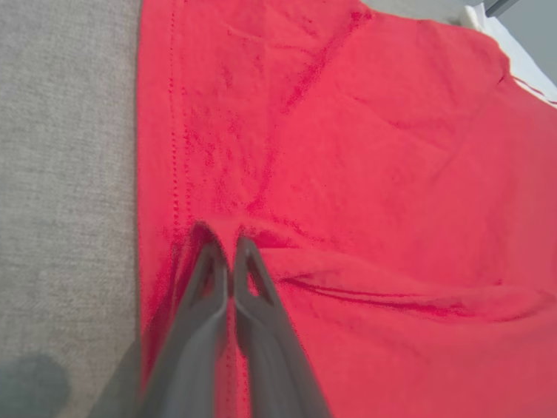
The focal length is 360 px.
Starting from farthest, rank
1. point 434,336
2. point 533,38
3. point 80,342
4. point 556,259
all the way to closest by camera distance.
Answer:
point 533,38 > point 556,259 > point 434,336 > point 80,342

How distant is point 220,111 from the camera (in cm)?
14.1

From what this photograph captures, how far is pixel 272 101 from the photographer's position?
0.159 meters

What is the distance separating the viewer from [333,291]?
0.140 metres

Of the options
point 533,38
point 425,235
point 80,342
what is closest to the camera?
point 80,342

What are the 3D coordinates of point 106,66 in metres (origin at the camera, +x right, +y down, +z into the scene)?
(-0.064, -0.053, 0.130)

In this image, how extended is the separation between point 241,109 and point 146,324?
0.088 meters

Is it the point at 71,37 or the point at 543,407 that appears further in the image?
the point at 543,407

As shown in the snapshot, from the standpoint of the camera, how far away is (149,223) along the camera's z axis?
0.114 m

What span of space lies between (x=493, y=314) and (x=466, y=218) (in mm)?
49

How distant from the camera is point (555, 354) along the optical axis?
19.4 centimetres

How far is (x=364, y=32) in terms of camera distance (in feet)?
0.669

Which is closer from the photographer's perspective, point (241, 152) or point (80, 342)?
point (80, 342)

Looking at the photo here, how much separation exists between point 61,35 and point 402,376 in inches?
7.15

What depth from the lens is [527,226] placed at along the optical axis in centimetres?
22.5

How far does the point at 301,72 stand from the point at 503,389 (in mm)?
171

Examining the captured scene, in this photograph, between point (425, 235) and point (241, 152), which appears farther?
point (425, 235)

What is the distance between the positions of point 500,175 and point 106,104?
218 mm

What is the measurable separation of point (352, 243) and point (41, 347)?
0.379 feet

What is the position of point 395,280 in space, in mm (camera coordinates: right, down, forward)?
(48, 30, 154)

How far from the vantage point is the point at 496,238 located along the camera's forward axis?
20.6 centimetres

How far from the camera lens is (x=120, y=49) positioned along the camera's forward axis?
13.7 centimetres

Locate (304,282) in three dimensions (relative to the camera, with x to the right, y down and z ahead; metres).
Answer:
(0.009, 0.027, 0.134)
